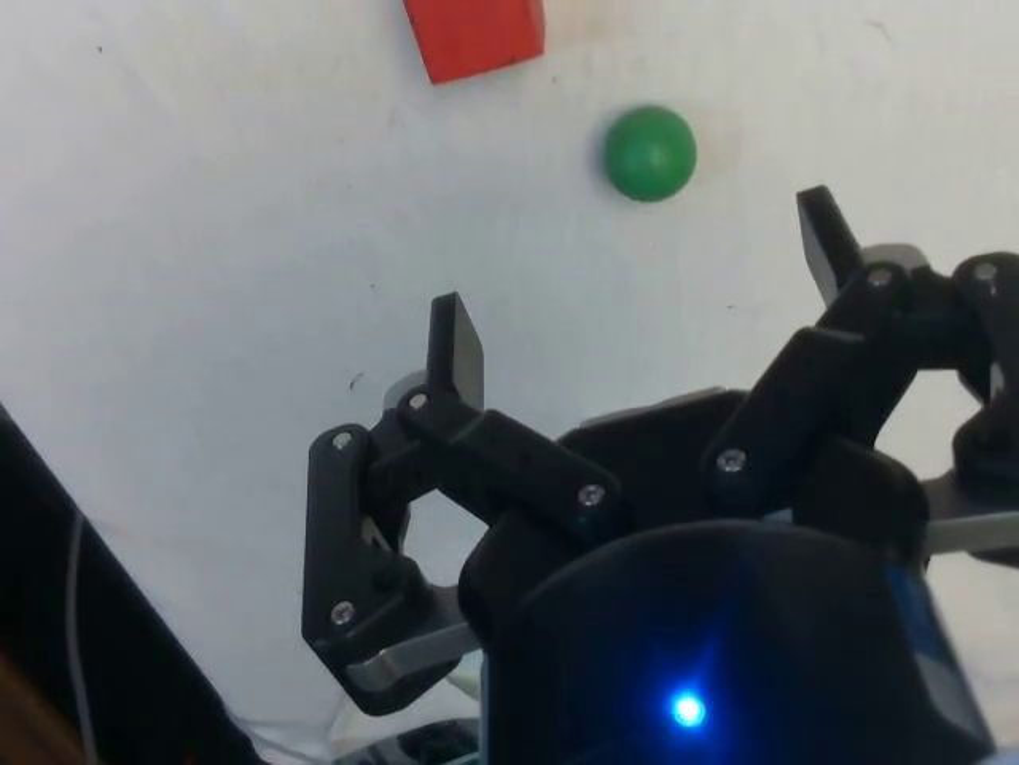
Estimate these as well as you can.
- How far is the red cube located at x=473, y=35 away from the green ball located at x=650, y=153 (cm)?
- Roughly 9.7 cm
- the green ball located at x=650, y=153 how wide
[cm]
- Roughly 4.4 cm
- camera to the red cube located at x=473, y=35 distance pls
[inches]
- Roughly 15.7 in
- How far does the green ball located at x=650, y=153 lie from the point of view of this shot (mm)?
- Roughly 443 mm
